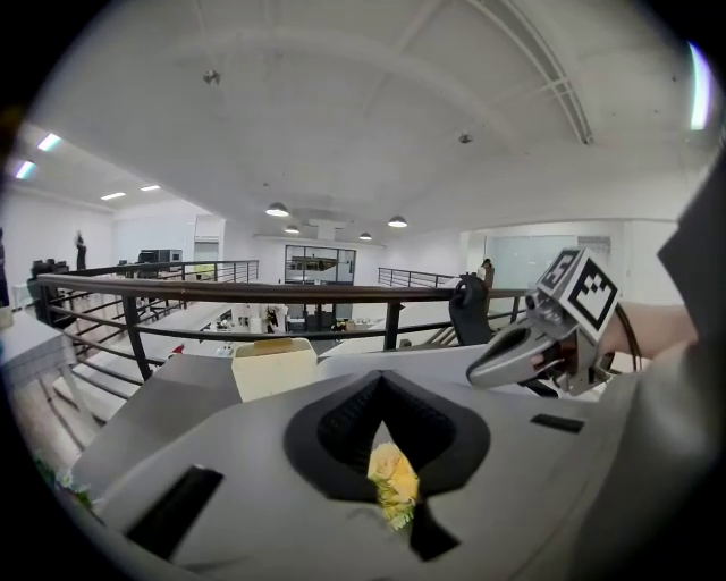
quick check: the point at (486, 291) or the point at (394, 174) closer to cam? the point at (486, 291)
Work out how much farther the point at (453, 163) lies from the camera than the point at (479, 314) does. 1.96m
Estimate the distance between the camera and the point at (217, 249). 3.76m
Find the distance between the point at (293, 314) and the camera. 7.50m
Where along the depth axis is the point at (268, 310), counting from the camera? 6.82m
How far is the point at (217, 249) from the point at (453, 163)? 6.17m
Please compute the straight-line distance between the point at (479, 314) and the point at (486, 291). 0.16m
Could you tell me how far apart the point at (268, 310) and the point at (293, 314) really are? 1.16m
